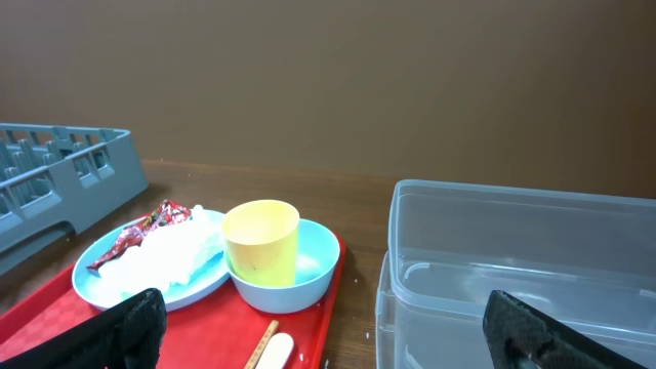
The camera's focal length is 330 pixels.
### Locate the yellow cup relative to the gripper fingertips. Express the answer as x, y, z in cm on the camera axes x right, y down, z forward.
(-6.6, 0.7, 25.1)

